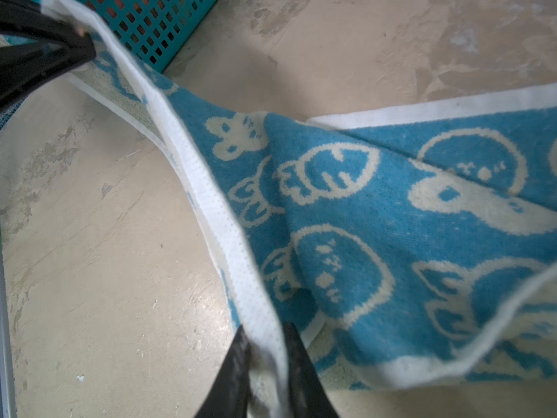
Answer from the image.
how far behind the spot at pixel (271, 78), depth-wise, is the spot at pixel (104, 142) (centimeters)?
~6.8cm

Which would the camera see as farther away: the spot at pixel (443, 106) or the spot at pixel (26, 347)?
The spot at pixel (26, 347)

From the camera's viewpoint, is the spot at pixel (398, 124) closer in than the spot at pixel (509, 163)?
Nope

